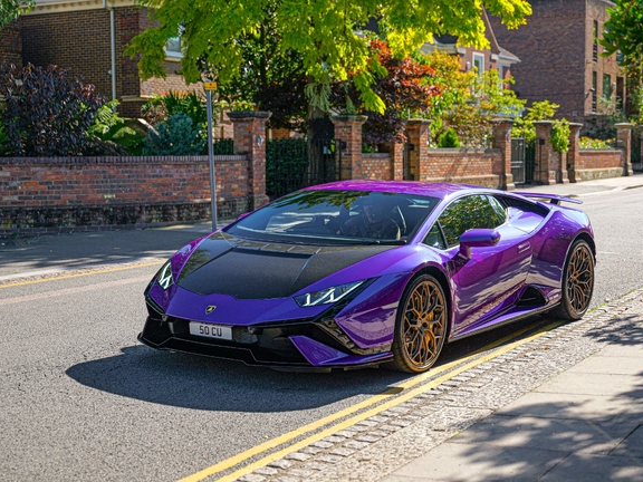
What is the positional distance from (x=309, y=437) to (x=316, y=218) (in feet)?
8.37

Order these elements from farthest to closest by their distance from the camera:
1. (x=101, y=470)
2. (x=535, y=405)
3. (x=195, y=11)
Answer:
(x=195, y=11) → (x=535, y=405) → (x=101, y=470)

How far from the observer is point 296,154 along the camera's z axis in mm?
25197

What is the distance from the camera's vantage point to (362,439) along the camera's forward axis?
519 cm

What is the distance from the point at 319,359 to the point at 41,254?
927 cm

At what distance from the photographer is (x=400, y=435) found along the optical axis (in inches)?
206

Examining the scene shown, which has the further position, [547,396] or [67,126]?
[67,126]

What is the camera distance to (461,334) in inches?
285

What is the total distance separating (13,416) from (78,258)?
27.9 ft

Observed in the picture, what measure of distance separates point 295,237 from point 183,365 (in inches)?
50.1

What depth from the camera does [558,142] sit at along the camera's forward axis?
131 feet

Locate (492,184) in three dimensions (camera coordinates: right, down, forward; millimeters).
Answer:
(6293, -2070, 34991)

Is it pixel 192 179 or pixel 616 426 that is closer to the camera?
pixel 616 426

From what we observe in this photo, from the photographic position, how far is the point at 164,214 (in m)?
19.6

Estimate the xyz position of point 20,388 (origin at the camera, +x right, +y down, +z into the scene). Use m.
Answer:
(-1.96, 0.97, 6.26)

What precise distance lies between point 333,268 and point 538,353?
1.97 metres

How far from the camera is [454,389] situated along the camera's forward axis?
6256 mm

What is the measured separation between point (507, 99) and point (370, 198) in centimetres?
3215

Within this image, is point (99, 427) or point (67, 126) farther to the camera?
point (67, 126)

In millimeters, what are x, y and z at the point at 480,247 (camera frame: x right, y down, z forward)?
(1257, 49, 7533)

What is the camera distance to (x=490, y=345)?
7.88 meters

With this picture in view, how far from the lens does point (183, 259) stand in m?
7.09

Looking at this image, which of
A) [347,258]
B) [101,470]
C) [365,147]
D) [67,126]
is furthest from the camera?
[365,147]
